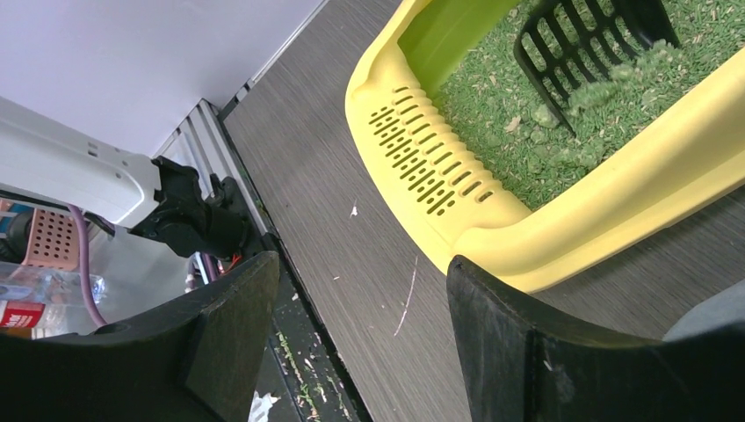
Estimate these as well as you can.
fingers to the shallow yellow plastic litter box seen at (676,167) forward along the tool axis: 6 cm
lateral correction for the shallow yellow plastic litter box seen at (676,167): right: 16 cm
